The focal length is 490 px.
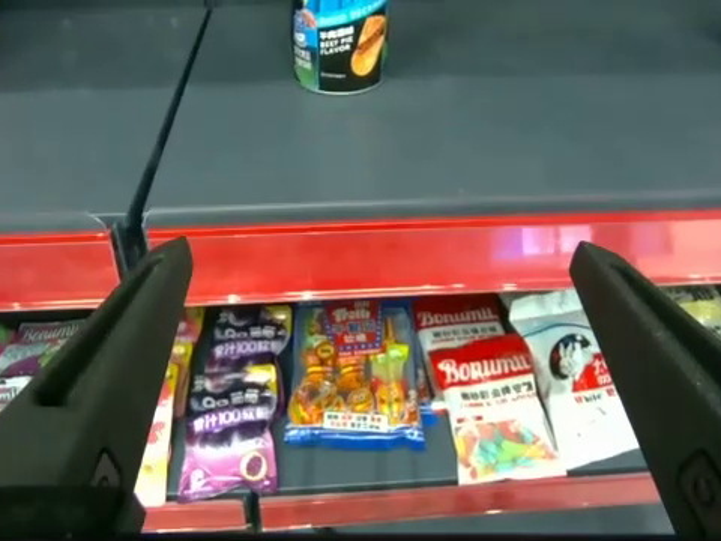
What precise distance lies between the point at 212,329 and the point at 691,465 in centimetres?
64.1

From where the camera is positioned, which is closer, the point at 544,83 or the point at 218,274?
the point at 218,274

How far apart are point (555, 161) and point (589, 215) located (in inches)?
1.57

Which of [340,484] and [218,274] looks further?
[340,484]

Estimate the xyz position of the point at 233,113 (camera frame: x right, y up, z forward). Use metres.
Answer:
(-0.078, 0.096, 0.302)

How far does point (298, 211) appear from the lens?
23.7cm

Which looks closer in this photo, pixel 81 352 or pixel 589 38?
pixel 81 352

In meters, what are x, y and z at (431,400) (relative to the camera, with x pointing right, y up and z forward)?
(0.087, -0.159, 0.599)

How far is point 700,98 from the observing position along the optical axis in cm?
31.9

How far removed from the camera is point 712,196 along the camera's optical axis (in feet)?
0.820

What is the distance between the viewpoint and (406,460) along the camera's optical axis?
1.826 ft

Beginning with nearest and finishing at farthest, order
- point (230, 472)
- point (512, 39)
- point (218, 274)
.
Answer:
point (218, 274)
point (512, 39)
point (230, 472)

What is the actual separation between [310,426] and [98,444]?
1.642ft

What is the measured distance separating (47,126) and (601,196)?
1.040ft

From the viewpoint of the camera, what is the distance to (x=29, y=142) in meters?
0.281

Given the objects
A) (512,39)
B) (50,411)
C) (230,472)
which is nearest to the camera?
(50,411)

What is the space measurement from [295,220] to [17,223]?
13.4 centimetres

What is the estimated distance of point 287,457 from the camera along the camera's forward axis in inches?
21.80

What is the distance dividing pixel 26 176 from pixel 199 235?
0.108 metres

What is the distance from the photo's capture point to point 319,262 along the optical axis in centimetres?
24.2

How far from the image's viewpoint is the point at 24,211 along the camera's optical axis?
0.775ft

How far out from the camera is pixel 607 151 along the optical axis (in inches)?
10.88

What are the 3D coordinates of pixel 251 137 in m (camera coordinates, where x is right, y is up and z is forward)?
(-0.063, 0.076, 0.283)
